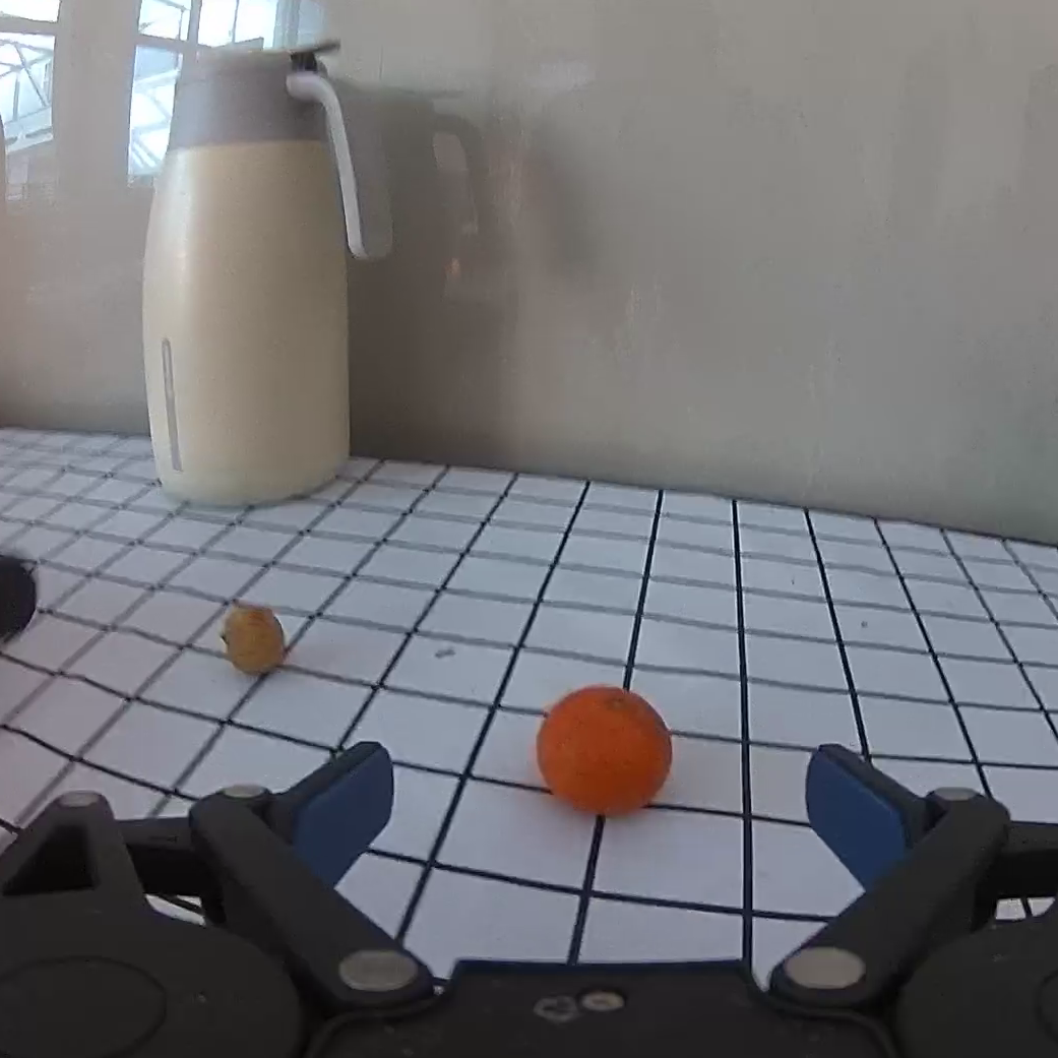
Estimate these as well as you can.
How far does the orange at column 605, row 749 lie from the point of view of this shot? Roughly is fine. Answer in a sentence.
From the lens, the orange at column 605, row 749 is about 23cm away.
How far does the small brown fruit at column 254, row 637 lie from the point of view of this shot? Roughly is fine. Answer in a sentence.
From the lens, the small brown fruit at column 254, row 637 is about 28cm away.
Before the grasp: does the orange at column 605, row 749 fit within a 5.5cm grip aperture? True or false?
True
